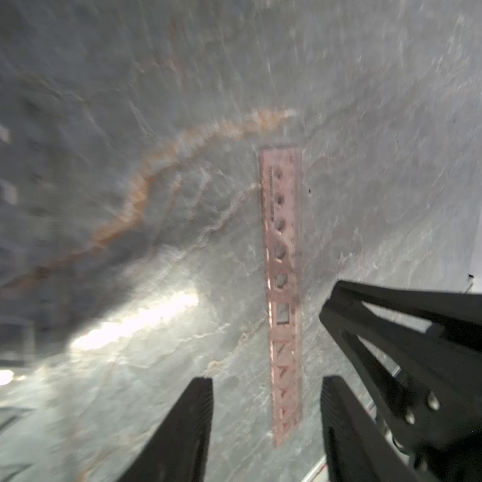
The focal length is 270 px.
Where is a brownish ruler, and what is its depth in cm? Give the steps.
Pixel: (283, 267)
Opposite edges: (280, 146), (281, 442)
Size in the image = sqrt((281 - 280)^2 + (442 - 146)^2) = 296 px
True size ≈ 20.8 cm
Distance = focal length * true size / size in the image = 270 * 20.8 / 296 = 19.0 cm
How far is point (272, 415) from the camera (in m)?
0.200
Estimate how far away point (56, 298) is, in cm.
9.9
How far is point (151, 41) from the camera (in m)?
0.102
